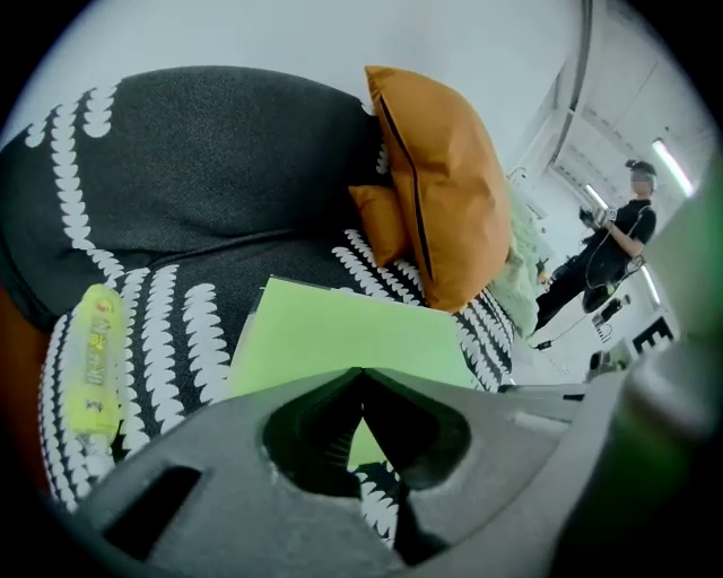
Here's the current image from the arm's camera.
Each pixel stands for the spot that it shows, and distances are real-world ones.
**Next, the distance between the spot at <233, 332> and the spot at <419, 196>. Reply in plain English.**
Straight-line distance, the spot at <233, 332> to the spot at <419, 196>: 360 millimeters.

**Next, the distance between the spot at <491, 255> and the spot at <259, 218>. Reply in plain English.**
Straight-line distance, the spot at <491, 255> to the spot at <259, 218>: 464 millimeters.

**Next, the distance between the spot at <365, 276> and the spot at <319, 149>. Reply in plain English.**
Straight-line distance, the spot at <365, 276> to the spot at <319, 149>: 259 millimeters.

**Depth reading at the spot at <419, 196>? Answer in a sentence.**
Looking through the camera, the spot at <419, 196> is about 287 millimeters away.

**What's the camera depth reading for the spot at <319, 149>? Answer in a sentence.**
The estimated depth of the spot at <319, 149> from the camera is 262 millimeters.

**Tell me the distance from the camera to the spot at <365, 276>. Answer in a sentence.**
The camera sees the spot at <365, 276> at a depth of 332 millimeters.

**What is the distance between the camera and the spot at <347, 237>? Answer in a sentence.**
The spot at <347, 237> lies at roughly 411 millimeters from the camera.

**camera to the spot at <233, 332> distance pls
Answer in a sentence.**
Measured from the camera, the spot at <233, 332> is 171 millimeters away.

